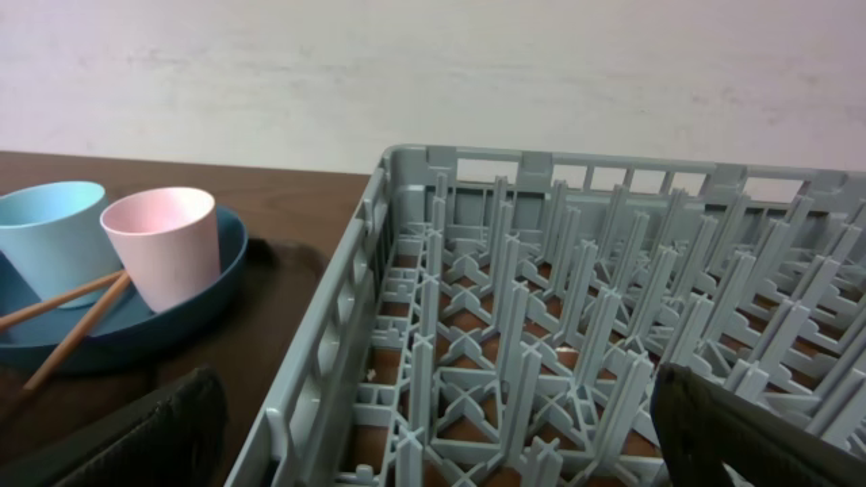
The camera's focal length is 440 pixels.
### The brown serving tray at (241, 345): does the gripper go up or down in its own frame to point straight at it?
down

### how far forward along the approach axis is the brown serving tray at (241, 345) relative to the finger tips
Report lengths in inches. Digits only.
7.6

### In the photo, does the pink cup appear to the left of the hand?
yes

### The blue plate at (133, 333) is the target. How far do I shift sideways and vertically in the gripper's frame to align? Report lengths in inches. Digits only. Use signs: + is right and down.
[-7.5, 3.9]

